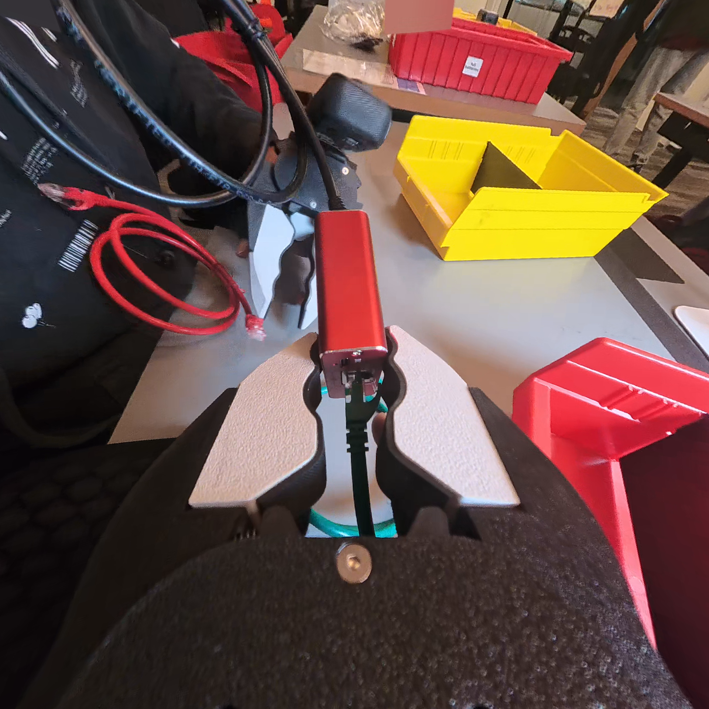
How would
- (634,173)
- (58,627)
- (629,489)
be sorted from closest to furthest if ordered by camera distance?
1. (58,627)
2. (629,489)
3. (634,173)

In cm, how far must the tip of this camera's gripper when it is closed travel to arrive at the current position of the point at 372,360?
4.2

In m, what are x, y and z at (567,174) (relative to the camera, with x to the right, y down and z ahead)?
(0.354, -0.300, 0.495)

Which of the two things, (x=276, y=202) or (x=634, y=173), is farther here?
(x=634, y=173)

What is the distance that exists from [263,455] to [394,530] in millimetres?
168

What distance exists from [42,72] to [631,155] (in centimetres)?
464.2

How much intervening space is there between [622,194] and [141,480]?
0.525m

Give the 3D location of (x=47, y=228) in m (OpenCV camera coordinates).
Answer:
(-0.208, -0.085, 0.201)

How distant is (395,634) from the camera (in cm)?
4.2

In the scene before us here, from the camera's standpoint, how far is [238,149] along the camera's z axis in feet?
1.108

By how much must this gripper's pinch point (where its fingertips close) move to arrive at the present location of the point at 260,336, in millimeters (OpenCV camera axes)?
(-83, -7, 120)

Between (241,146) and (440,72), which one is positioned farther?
(440,72)

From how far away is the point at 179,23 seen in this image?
82.6 cm

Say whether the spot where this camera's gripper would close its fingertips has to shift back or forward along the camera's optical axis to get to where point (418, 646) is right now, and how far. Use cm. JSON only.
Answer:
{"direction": "back", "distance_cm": 10.3}

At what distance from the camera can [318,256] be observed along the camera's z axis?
0.367 ft

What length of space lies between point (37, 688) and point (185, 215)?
0.448 meters

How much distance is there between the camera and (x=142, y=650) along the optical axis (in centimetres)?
4.1

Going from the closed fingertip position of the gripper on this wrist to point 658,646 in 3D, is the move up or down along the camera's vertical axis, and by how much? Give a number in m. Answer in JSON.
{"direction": "down", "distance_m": 0.184}

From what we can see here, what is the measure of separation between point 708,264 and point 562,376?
2193 mm

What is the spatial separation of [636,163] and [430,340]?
13.317 feet

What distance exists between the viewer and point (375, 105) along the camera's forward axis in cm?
17.7

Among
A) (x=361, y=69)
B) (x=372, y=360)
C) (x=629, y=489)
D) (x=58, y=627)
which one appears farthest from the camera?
(x=361, y=69)

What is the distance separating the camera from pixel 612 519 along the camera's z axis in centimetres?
22.9

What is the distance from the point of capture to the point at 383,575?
0.048 meters

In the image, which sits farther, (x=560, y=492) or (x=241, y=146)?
(x=241, y=146)

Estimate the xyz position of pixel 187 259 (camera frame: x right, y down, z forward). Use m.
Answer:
(-0.174, -0.099, 0.311)

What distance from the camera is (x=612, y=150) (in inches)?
103.73
